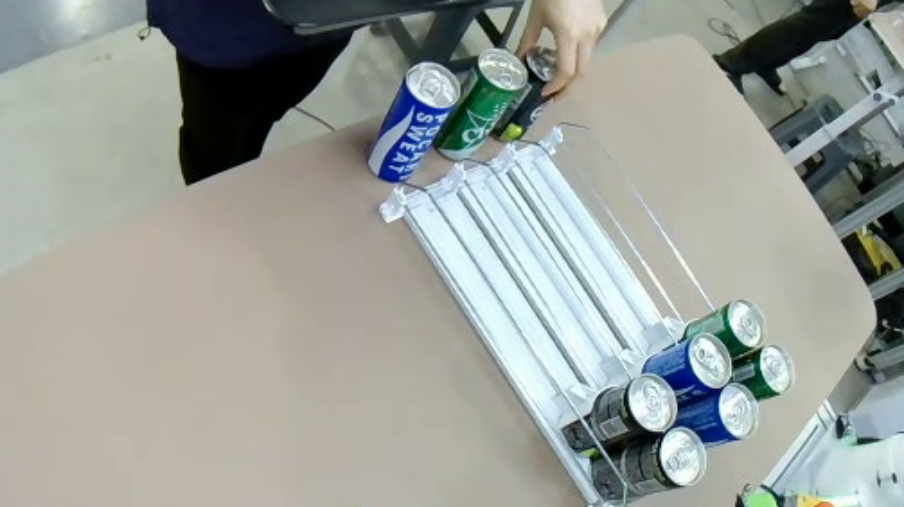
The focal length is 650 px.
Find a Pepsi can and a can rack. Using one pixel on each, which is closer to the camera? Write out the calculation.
Pepsi can: at (725, 416), depth ≈ 55.6 cm
Can rack: at (568, 319), depth ≈ 68.1 cm
Depths: 55.6 < 68.1
Closer: Pepsi can
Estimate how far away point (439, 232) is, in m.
0.65
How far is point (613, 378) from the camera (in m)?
0.68
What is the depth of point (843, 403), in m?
2.23
